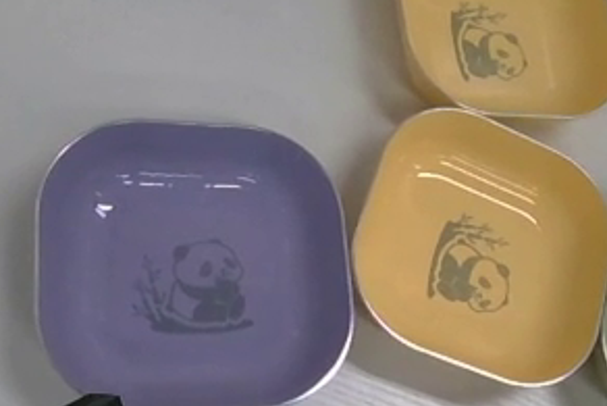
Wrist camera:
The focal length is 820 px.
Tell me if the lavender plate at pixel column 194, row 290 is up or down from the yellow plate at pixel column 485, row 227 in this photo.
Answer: down
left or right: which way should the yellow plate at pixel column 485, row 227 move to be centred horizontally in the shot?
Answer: left
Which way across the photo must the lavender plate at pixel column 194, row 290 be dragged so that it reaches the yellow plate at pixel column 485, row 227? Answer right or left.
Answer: right
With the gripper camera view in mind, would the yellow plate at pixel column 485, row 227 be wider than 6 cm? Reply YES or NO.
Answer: YES
